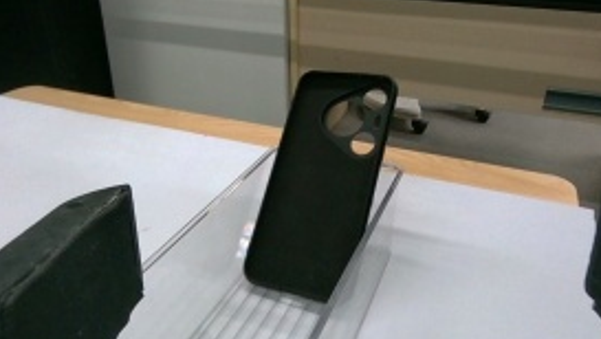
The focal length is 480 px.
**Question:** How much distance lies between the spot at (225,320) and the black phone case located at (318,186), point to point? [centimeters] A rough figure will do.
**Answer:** Around 11 cm.

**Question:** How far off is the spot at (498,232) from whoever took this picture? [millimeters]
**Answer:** Around 384 mm.

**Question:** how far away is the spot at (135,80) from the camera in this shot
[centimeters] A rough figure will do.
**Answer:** Around 190 cm.

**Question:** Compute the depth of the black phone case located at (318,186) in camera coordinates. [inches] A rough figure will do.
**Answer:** Around 13 in.

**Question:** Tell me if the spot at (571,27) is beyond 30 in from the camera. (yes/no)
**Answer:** Yes.

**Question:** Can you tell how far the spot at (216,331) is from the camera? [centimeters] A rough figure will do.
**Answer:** Around 30 cm.

